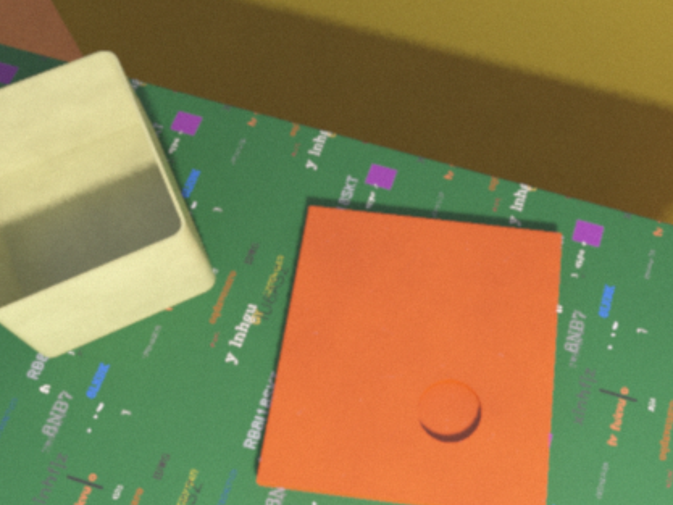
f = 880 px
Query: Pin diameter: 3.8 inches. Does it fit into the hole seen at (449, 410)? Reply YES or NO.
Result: NO.
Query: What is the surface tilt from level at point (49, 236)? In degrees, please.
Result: 0°.
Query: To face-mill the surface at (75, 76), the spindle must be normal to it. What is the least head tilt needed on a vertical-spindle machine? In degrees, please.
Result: 90°.
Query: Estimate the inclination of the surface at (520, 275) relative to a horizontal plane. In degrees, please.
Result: 0°.
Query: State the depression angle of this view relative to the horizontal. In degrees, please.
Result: 66°.
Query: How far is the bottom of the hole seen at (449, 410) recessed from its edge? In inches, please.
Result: 0.4 inches.
